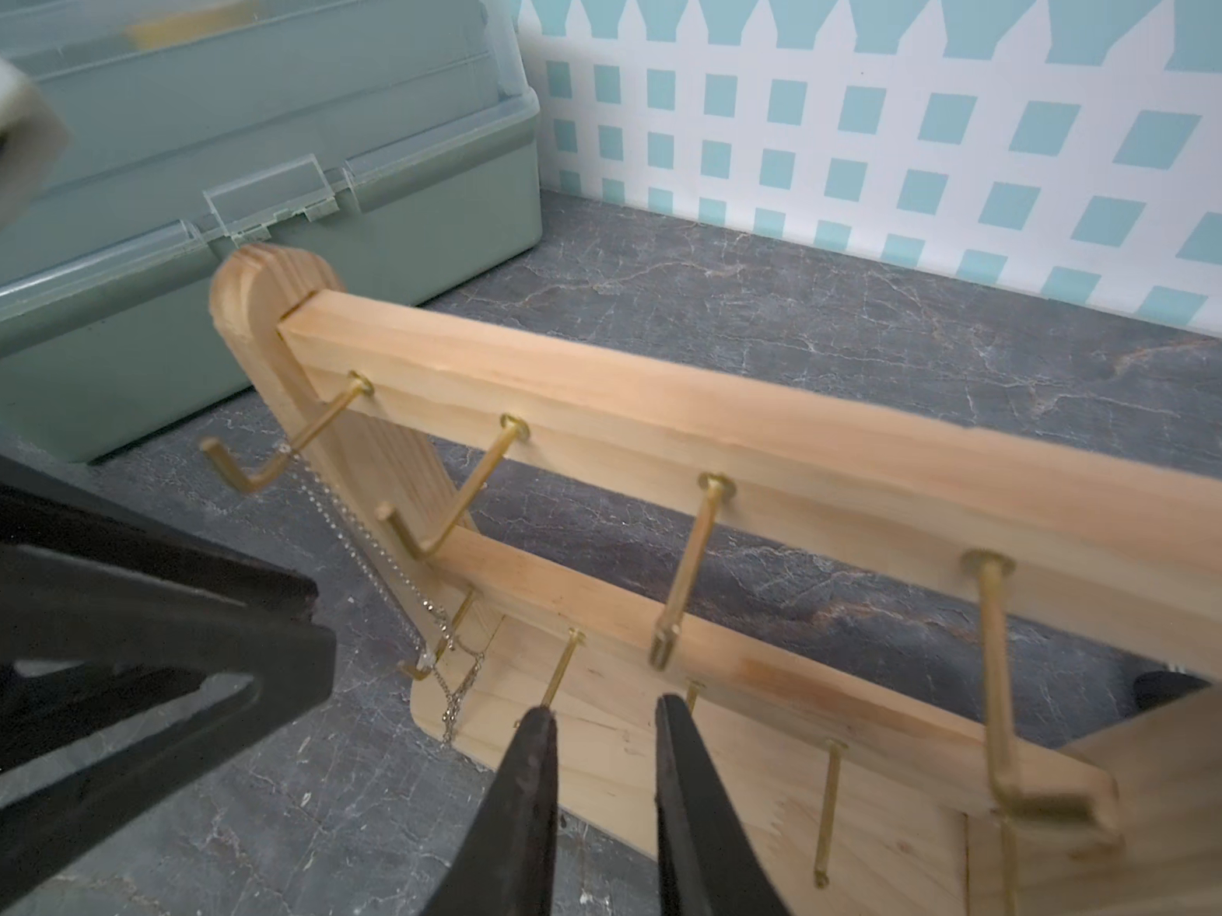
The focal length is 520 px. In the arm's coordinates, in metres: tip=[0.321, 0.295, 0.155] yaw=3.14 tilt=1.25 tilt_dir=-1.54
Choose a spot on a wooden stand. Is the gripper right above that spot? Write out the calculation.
Wooden stand: at (1192, 821)
Spot straight below the gripper: (643, 885)
Gap right in the image ≈ 0.115 m
Gap up in the image ≈ -0.006 m, ignoring height (the point only appears above the landing spot because of the viewpoint)
Image right, in the arm's axes = (cos(yaw), sin(yaw)) = (cos(3.14), sin(3.14)) = (-1.000, 0.002)
Image up, in the arm's axes = (-sin(yaw), cos(yaw)) = (-0.002, -1.000)
Move = gap right × image right + gap up × image up = 0.115 × (-1.000, 0.002) + (-0.006) × (-0.002, -1.000) = (-0.115, 0.006) m
Target = tip + move = (0.321, 0.295) + (-0.115, 0.006) = (0.206, 0.301) m
Distance to move = √((-0.115)² + 0.006²) = 0.115 m
Lined up (within 0.02 m)? 0.115 ≥ 0.02, so no
